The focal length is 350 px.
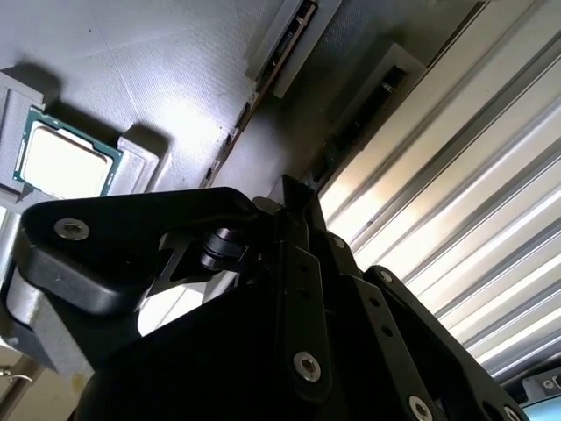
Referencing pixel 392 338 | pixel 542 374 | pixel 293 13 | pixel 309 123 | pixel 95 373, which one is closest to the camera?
pixel 95 373

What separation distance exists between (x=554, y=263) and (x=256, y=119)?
0.612 ft

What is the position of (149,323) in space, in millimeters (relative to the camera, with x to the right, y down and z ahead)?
(-83, 72, 220)

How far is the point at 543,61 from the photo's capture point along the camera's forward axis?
140mm

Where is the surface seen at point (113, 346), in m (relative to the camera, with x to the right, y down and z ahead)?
(-0.032, 0.026, 0.066)

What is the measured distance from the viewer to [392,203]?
17.5 centimetres

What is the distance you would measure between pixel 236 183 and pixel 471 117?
0.109 m

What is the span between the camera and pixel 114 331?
6.9 cm

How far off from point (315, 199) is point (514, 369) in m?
0.221

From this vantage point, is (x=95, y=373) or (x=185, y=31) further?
(x=185, y=31)

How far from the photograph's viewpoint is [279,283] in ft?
0.267

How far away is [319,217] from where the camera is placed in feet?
0.426

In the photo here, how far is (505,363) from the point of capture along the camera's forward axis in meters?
0.243

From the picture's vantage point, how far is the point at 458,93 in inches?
5.77

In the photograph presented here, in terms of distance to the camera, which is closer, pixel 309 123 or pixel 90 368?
pixel 90 368

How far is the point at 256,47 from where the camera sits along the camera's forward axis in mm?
131

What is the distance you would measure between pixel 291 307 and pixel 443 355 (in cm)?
4.4

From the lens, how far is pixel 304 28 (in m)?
0.128

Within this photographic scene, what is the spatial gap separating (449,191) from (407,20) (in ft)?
0.275

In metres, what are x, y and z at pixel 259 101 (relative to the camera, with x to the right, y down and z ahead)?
(-0.008, -0.045, 0.142)

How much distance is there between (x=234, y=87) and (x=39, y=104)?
0.076m

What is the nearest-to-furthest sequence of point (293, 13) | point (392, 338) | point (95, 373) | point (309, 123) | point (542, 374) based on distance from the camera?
1. point (95, 373)
2. point (392, 338)
3. point (293, 13)
4. point (309, 123)
5. point (542, 374)

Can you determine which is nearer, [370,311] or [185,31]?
[370,311]
